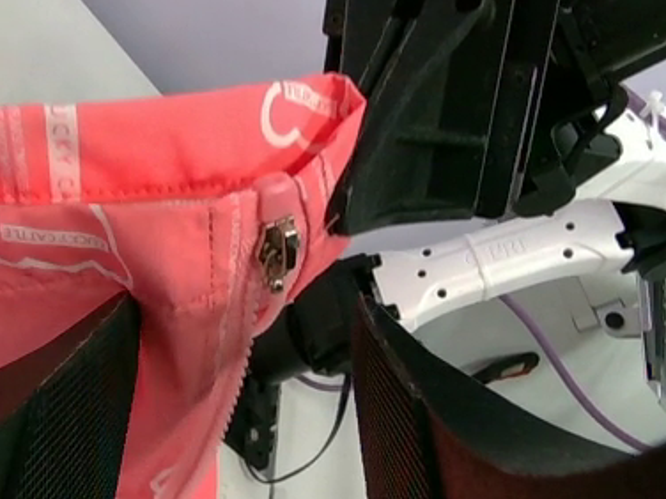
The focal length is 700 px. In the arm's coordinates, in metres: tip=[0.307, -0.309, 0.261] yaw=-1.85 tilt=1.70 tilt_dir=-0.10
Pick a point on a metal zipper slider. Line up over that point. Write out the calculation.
Metal zipper slider: at (277, 252)
Where the gripper would land: left of the picture
Error right in the picture ~ -0.004 m
Error up in the picture ~ 0.006 m
Picture right, in the arm's axes = (cos(yaw), sin(yaw)) = (cos(-1.85), sin(-1.85)) = (-0.276, -0.961)
Picture up, in the arm's axes = (-sin(yaw), cos(yaw)) = (0.961, -0.276)
Move = error right * picture right + error up * picture up = -0.004 * (-0.276, -0.961) + 0.006 * (0.961, -0.276) = (0.007, 0.002) m
Target = tip + move = (0.307, -0.309) + (0.007, 0.002) = (0.314, -0.307) m
Distance to move = sqrt(0.007**2 + 0.002**2) = 0.007 m
Lined up before the move (within 0.02 m)? 0.007 < 0.02, so yes
